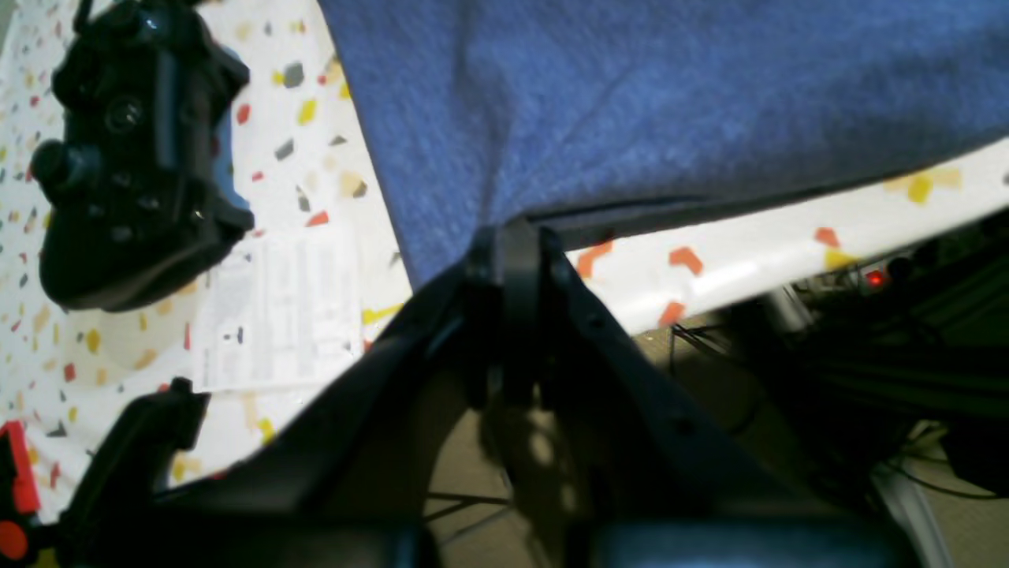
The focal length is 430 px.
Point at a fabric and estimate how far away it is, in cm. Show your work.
Location: (579, 113)
Edge pixels: (368, 143), (988, 143)
Apparent span = 988 - 368 = 620 px
Actual span ≈ 20.6 cm
Depth = focal length × actual span / apparent span = 430 × 20.6 / 620 = 14.3 cm
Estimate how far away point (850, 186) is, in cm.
13.6
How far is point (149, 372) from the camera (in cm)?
21.6
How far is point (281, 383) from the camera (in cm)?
19.0
